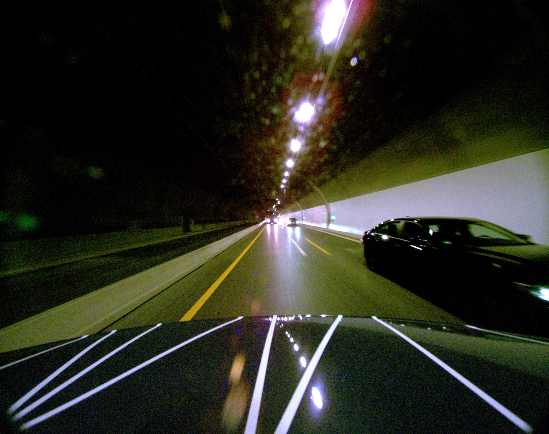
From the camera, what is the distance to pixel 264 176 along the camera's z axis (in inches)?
1179

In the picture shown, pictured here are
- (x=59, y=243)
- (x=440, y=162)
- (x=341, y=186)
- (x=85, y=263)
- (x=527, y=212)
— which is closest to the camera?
(x=527, y=212)

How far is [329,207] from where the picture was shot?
2299cm

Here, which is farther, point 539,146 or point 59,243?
point 59,243

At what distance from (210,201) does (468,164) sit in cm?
2722

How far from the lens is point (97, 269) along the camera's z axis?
701 cm

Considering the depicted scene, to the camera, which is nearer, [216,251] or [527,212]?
[527,212]

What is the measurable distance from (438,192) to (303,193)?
2379 cm

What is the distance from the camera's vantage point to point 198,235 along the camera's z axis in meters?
19.1

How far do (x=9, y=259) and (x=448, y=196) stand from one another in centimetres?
1666

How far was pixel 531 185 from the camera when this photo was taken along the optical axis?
5020 millimetres

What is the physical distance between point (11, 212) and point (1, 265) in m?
2.01

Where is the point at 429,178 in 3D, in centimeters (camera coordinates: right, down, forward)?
(639, -170, 802)

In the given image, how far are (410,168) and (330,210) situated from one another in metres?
14.5

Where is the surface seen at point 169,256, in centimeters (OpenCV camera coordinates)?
(-486, 173, 888)

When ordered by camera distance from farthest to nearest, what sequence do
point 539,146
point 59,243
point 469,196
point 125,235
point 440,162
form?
point 125,235 → point 59,243 → point 440,162 → point 469,196 → point 539,146

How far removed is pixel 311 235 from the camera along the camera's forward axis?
16276mm

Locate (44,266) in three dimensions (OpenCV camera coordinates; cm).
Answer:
(-872, 178, 728)

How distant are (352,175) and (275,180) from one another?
2024 centimetres

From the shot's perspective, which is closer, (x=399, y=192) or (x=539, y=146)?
(x=539, y=146)

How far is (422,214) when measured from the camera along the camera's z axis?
8851 millimetres

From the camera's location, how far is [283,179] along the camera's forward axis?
97.8 ft

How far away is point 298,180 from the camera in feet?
86.7
